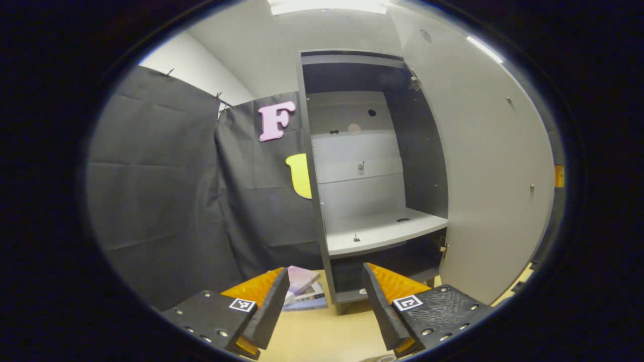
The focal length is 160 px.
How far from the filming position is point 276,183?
0.977 m

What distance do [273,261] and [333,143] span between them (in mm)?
890

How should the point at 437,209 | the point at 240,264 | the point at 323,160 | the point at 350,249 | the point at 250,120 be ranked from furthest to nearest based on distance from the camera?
the point at 250,120, the point at 240,264, the point at 323,160, the point at 437,209, the point at 350,249

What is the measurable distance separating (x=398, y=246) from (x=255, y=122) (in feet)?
4.211

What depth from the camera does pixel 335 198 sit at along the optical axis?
0.644 m

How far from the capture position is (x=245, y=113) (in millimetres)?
1082

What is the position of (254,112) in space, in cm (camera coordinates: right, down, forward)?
(-52.4, -62.7, 107.7)

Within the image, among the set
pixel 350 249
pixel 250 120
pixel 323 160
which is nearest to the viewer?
pixel 350 249

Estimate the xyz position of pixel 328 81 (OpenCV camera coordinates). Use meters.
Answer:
(0.029, -0.462, 0.523)

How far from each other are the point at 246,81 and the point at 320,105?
2436mm

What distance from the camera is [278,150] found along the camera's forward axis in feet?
3.376

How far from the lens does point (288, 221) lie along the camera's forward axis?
0.935 m

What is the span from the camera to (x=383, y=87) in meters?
0.580

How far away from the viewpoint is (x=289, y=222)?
93.4 centimetres

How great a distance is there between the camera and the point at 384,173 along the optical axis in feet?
2.109

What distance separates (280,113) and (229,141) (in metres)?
0.450

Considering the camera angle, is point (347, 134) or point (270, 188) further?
point (270, 188)

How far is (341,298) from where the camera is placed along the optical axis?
37.5 cm

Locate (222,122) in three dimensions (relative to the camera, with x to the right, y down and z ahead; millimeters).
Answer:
(-810, -565, 1052)

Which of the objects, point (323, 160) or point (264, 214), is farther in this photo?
point (264, 214)

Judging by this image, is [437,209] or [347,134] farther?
[347,134]

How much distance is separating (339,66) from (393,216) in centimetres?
64.4

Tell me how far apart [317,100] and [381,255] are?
84.2cm
